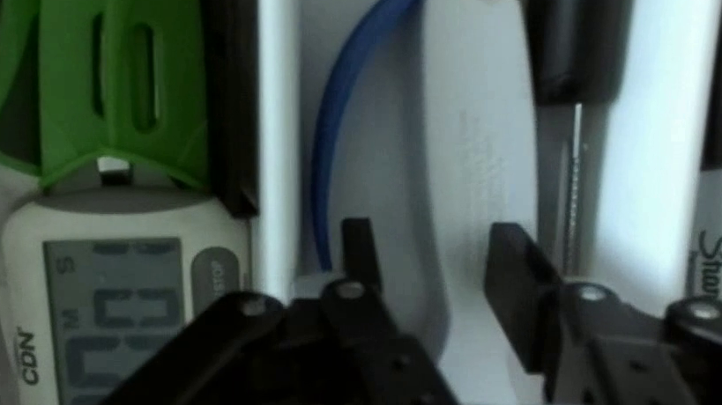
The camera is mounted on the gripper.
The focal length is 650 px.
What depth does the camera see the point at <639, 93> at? 160 millimetres or so.
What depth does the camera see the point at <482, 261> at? 173 millimetres or so.
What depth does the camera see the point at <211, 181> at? 166 millimetres or so.
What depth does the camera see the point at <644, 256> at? 163 millimetres or so.
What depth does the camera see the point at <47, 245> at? 156 millimetres or so.
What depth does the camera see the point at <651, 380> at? 98 millimetres or so.
